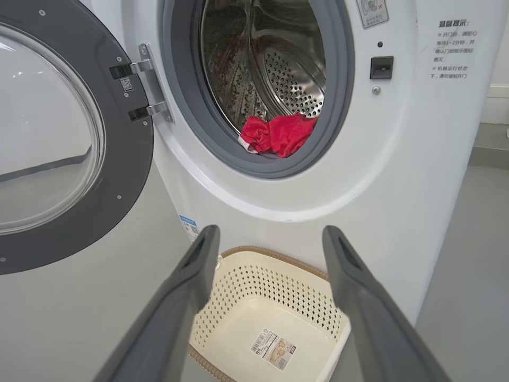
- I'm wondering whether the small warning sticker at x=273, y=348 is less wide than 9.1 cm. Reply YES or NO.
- YES.
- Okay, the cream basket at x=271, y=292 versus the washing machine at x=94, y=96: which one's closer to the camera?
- Out of the cream basket at x=271, y=292 and the washing machine at x=94, y=96, closest to the camera is the washing machine.
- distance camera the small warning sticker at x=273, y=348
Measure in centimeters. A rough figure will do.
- The distance from the camera to the small warning sticker at x=273, y=348 is 52 cm.
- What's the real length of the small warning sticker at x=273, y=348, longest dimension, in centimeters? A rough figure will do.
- The span of the small warning sticker at x=273, y=348 along its longest direction is 8 cm.
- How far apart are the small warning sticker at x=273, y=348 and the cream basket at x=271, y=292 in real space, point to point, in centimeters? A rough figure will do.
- distance from the small warning sticker at x=273, y=348 to the cream basket at x=271, y=292 is roughly 12 cm
